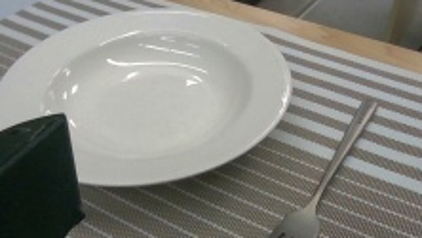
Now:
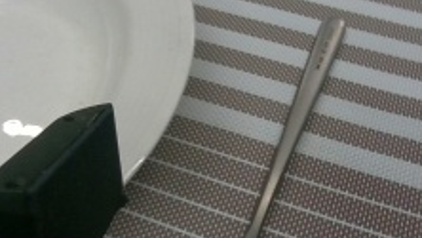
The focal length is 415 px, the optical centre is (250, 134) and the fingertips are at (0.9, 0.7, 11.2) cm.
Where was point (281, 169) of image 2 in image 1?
[333, 172]
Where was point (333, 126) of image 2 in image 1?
[367, 155]
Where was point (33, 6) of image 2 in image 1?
[195, 69]
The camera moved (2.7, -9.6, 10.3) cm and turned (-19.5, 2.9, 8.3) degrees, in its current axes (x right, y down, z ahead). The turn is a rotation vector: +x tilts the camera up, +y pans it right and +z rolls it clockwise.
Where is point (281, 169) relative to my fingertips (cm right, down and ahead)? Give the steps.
Match in image 1: (333, 172)
Lens distortion: small
With the camera's turn undone = (333, 172) rotated by (19.5, -2.9, -8.3) degrees = (308, 18)
Parallax in y = 18 − 169 = -151 px
Pixels from centre = 18 − 134 = -116 px
Depth = (focal length × move down − pixels from centre × move ahead) / parallax = (415 × (-9.6) − (-116) × 10.3) / (-151) = (-3984 − (-1194.8)) / (-151) = -2789.2 / (-151) = 18.5 cm
Right of the camera = (x − centre x) × depth / focal length = (281 − 250) × 18.5 / 415 = 1.4 cm
Down from the camera = (y − centre y) × depth / focal length = (169 − 134) × 18.5 / 415 = 1.6 cm
From the fingertips = (right, down, depth) − fingertips = (1.4, 1.6, 18.5) − (0.9, 0.7, 11.2) = (0.5, 0.9, 7.3) cm
Between the fingers? no
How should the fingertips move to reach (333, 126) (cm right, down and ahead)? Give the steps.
Match in image 1: (367, 155)
Lens distortion: small
With the camera's turn undone = (367, 155) rotated by (19.5, -2.9, -8.3) degrees = (341, -5)
Parallax in y = -5 − 126 = -131 px
Pixels from centre = -5 − 134 = -139 px
Depth = (focal length × move down − pixels from centre × move ahead) / parallax = (415 × (-9.6) − (-139) × 10.3) / (-131) = (-3984 − (-1431.7)) / (-131) = -2552.3 / (-131) = 19.5 cm
Right of the camera = (x − centre x) × depth / focal length = (333 − 250) × 19.5 / 415 = 3.9 cm
Down from the camera = (y − centre y) × depth / focal length = (126 − 134) × 19.5 / 415 = -0.4 cm
From the fingertips = (right, down, depth) − fingertips = (3.9, -0.4, 19.5) − (0.9, 0.7, 11.2) = (3.0, -1.1, 8.3) cm
Between the fingers? no
